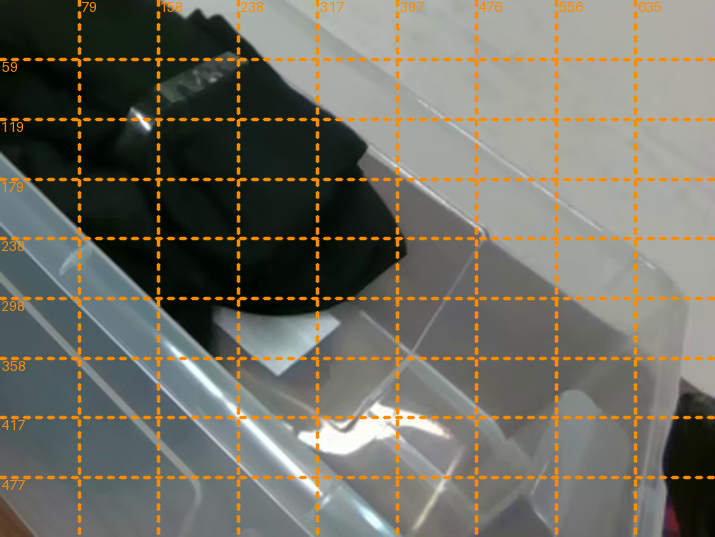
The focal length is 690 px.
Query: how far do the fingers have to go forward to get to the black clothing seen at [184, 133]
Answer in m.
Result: 0.224
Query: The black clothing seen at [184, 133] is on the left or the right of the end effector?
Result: left
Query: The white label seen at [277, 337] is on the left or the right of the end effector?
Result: left
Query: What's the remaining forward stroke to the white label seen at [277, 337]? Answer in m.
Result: 0.217
